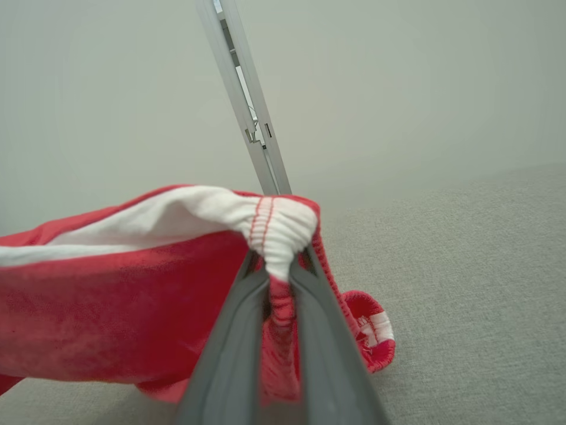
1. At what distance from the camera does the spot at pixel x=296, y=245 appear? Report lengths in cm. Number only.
8.6
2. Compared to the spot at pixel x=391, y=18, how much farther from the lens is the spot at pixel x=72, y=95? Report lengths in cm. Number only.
11.0
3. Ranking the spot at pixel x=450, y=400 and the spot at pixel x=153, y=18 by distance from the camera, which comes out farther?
spot at pixel x=153, y=18
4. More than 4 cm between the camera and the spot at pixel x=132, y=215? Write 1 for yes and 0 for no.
1
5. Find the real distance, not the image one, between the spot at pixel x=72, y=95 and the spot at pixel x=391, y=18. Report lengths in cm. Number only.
79.1
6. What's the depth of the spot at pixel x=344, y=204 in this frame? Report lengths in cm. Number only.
79.0
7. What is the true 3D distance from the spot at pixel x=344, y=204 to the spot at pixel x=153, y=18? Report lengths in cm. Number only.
64.2
